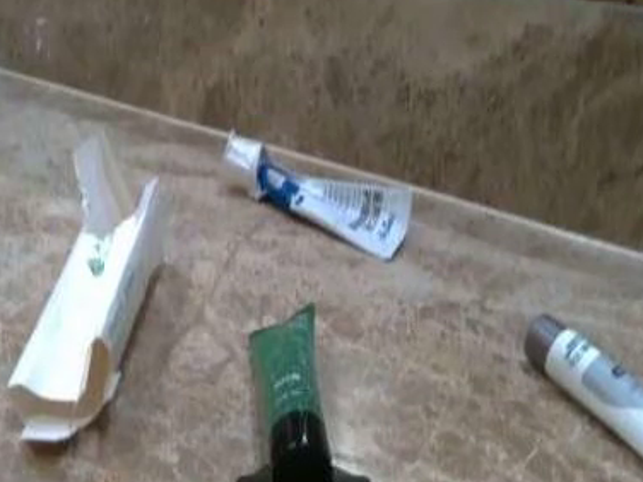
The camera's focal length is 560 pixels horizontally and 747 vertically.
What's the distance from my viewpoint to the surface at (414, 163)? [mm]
466 millimetres
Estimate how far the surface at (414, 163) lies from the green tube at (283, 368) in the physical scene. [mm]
256 millimetres
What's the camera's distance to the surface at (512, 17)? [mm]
410 millimetres
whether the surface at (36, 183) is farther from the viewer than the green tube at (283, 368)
yep
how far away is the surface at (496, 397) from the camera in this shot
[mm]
282 millimetres
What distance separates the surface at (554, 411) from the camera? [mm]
278 millimetres
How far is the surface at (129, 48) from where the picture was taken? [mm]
562 millimetres
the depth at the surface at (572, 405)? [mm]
282 millimetres
